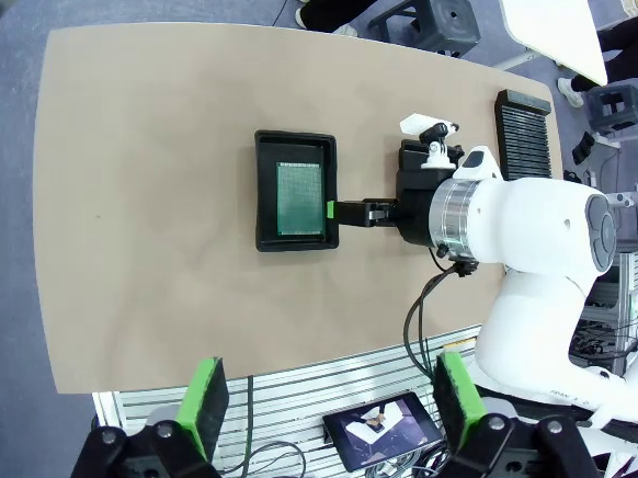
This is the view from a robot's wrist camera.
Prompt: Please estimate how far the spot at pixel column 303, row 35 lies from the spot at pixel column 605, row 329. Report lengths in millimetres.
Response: Looks like 2484 millimetres.

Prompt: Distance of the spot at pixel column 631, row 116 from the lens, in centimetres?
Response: I'd say 215.1 centimetres.

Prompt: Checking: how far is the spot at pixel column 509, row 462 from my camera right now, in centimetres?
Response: It's about 8.5 centimetres away.

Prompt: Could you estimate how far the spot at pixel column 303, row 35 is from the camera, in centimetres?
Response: The spot at pixel column 303, row 35 sits about 65.5 centimetres away.

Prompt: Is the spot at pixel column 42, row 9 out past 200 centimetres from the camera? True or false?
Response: false

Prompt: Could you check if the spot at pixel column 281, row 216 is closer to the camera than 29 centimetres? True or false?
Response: false

